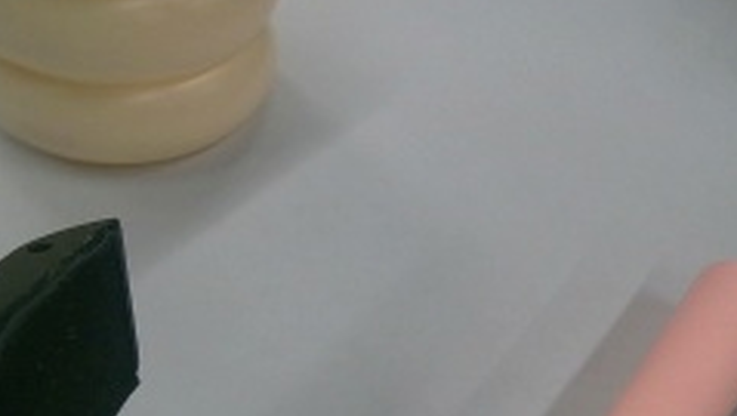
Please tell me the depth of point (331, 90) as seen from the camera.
27.0 centimeters
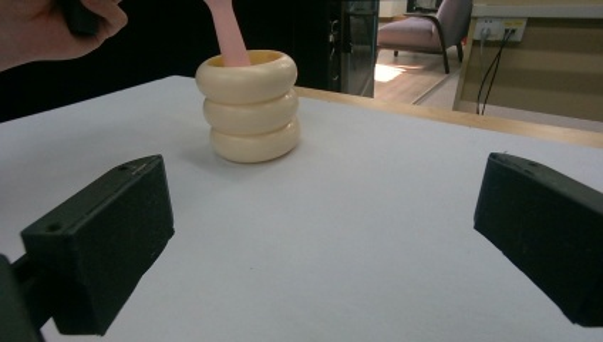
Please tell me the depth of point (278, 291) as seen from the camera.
19.2 centimeters
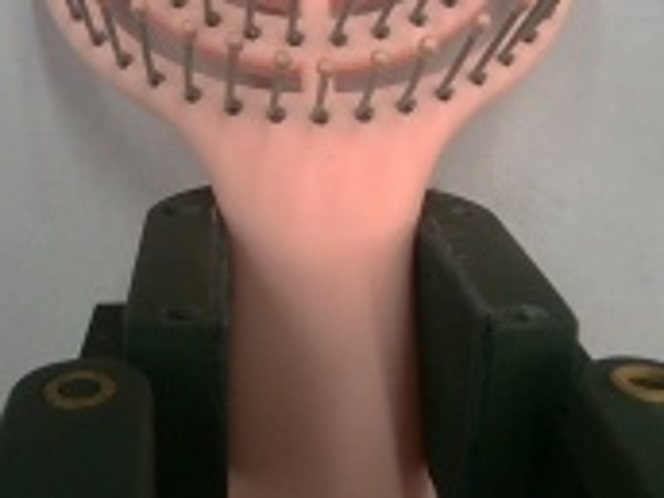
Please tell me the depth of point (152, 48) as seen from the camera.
10.0 centimeters
